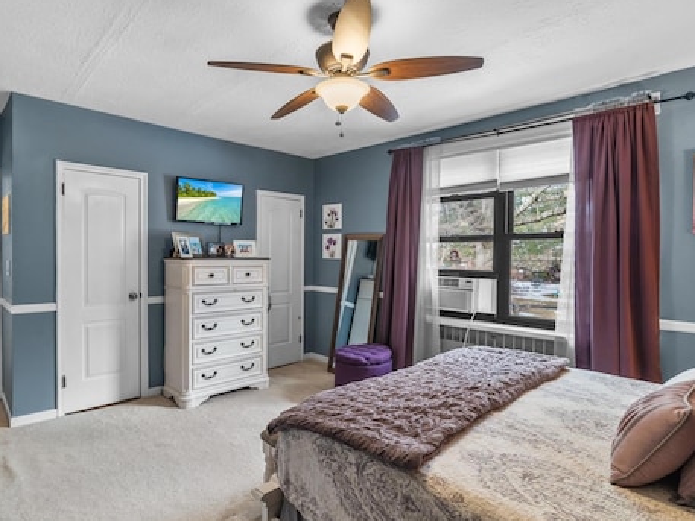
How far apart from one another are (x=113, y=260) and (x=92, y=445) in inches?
57.8

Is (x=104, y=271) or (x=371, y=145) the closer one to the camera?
(x=104, y=271)

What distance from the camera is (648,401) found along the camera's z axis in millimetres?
1345

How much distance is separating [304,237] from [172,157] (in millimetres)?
1812

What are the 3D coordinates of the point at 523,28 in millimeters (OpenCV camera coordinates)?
(887, -1191, 2170)

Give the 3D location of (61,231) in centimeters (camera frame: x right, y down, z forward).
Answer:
(-228, -23, 305)

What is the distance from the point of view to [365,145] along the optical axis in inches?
174

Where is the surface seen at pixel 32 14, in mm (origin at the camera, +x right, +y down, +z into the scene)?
(-1557, -1217, 1864)

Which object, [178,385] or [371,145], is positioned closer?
[178,385]

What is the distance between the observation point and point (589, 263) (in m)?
2.97

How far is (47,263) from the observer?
2.99 meters

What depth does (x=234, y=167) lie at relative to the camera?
4217 mm

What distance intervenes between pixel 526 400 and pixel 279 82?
237cm

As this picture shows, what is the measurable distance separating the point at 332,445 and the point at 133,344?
281 cm

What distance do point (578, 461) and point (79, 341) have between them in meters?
3.42

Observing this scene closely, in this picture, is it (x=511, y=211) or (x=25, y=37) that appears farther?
(x=511, y=211)

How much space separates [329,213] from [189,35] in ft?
9.47

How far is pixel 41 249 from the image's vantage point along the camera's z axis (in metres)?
2.96

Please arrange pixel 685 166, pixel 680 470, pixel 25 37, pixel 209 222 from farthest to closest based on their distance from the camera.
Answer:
pixel 209 222 > pixel 685 166 > pixel 25 37 > pixel 680 470

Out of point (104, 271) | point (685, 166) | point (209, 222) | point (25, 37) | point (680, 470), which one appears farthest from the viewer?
point (209, 222)

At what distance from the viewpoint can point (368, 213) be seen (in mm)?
4451

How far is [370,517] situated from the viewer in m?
1.24

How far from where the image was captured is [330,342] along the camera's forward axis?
15.6ft
